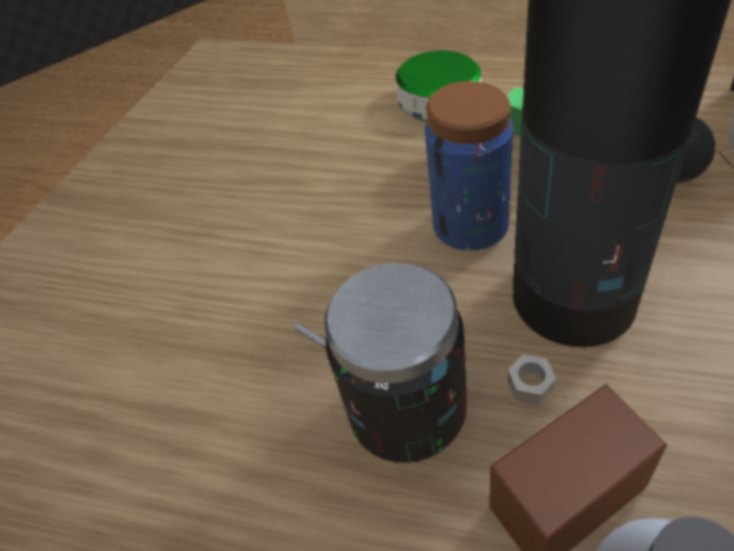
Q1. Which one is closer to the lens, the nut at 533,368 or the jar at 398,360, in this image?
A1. the jar

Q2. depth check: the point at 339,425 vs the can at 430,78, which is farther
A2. the can at 430,78

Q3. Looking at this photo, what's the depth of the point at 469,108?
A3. about 14.8 inches

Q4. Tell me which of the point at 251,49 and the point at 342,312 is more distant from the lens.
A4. the point at 251,49

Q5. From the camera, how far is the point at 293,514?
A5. about 13.7 inches

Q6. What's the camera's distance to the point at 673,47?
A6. about 8.8 inches

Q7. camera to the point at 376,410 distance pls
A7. about 12.0 inches

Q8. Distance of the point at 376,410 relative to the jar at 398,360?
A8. about 1.5 inches

